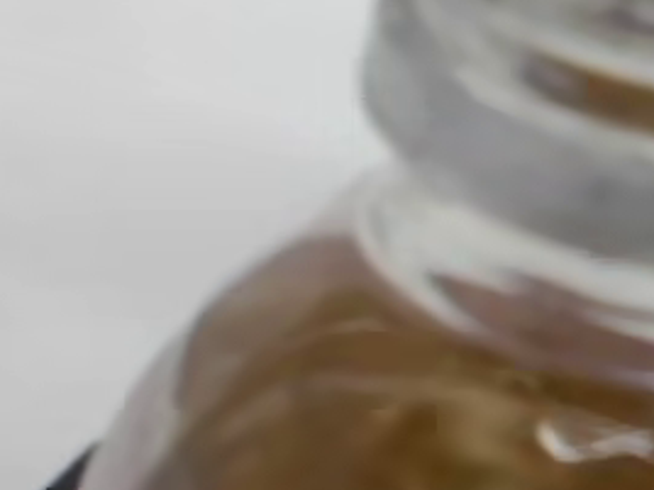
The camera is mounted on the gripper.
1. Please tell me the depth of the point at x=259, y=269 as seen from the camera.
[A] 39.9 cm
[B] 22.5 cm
A
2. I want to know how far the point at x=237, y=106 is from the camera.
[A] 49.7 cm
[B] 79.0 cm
A
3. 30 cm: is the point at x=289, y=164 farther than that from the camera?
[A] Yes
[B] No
A
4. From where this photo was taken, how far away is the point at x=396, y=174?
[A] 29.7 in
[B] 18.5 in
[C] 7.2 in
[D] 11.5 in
B
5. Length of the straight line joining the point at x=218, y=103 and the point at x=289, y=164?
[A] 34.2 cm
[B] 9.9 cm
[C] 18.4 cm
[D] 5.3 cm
D
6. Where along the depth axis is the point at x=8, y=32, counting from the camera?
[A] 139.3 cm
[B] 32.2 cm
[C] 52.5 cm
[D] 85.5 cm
C
